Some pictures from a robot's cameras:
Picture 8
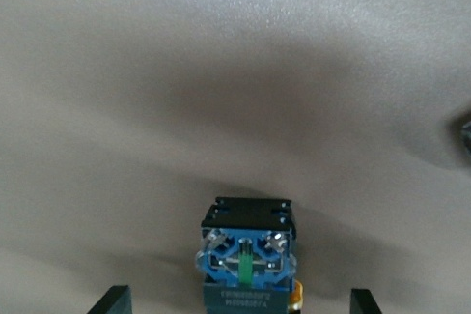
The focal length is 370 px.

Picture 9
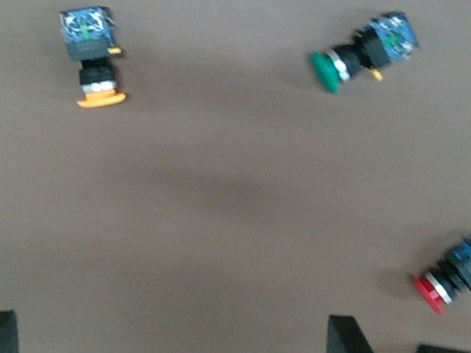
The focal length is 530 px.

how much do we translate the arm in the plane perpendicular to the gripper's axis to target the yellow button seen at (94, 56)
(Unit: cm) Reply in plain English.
Needs 8 cm left and 9 cm up to point at the yellow button seen at (94, 56).

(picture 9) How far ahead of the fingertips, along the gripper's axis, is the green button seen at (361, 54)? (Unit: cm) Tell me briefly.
The green button seen at (361, 54) is 27 cm ahead.

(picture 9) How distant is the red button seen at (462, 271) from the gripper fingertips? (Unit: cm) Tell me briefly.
The red button seen at (462, 271) is 38 cm away.

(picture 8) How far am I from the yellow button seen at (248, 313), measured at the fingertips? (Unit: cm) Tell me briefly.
2 cm, roughly.

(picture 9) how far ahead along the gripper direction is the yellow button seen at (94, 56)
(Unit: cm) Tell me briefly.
26 cm.

